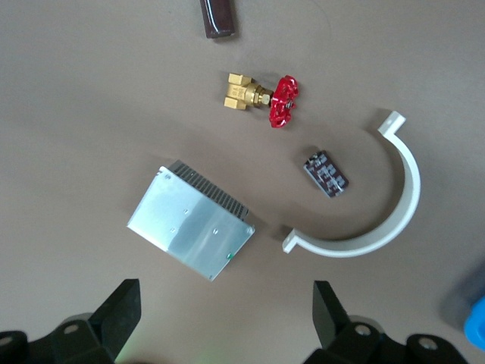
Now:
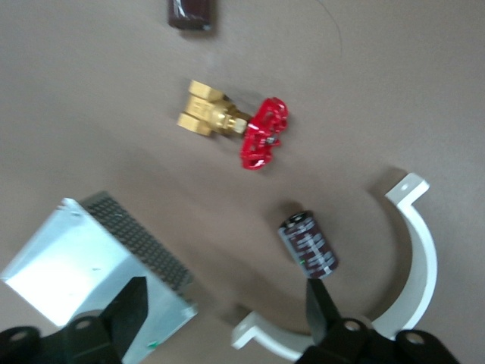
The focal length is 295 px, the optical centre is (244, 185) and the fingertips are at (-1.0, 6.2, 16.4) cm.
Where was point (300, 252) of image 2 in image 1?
[320, 179]
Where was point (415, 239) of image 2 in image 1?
[403, 158]
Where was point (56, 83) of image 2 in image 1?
[134, 91]
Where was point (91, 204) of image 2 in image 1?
[175, 169]
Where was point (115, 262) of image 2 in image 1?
[197, 205]
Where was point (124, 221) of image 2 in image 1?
[197, 178]
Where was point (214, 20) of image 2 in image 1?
[236, 27]
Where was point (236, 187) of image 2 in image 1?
[269, 142]
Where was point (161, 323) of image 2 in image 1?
[234, 240]
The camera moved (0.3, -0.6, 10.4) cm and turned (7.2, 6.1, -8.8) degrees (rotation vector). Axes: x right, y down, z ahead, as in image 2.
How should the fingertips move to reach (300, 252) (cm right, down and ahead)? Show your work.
In image 1: (320, 179)
Lens distortion: small
Corrected for the turn = (320, 179) rotated by (-7.2, -6.1, 8.8) degrees = (285, 225)
Disparity in y = 225 − 252 = -27 px
Pixels from centre = 225 − 185 = 40 px
Depth = (focal length × move down − pixels from centre × move ahead) ÷ disparity = (295 × (-0.6) − 40 × 10.4) ÷ (-27) = (-177 − 416) ÷ (-27) = -593 ÷ (-27) = 22.0 cm
Right of the camera = (x − centre x) × depth ÷ focal length = (300 − 244) × 22.0 ÷ 295 = 4.2 cm
Down from the camera = (y − centre y) × depth ÷ focal length = (252 − 185) × 22.0 ÷ 295 = 5.0 cm
From the fingertips = (right, down, depth) − fingertips = (4.2, 5.0, 22.0) − (-1.0, 6.2, 16.4) = (5.2, -1.2, 5.6) cm
Between the fingers? no
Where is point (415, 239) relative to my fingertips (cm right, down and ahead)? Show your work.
In image 1: (403, 158)
Lens distortion: small
Corrected for the turn = (403, 158) rotated by (-7.2, -6.1, 8.8) degrees = (364, 217)
Disparity in x = 364 − 415 = -51 px
Pixels from centre = 364 − 244 = 120 px
Depth = (focal length × move right − pixels from centre × move ahead) ÷ disparity = (295 × 0.3 − 120 × 10.4) ÷ (-51) = (88.5 − 1248) ÷ (-51) = -1159.5 ÷ (-51) = 22.7 cm
Right of the camera = (x − centre x) × depth ÷ focal length = (415 − 244) × 22.7 ÷ 295 = 13.2 cm
Down from the camera = (y − centre y) × depth ÷ focal length = (239 − 185) × 22.7 ÷ 295 = 4.2 cm
From the fingertips = (right, down, depth) − fingertips = (13.2, 4.2, 22.7) − (-1.0, 6.2, 16.4) = (14.2, -2.0, 6.3) cm
Between the fingers? no
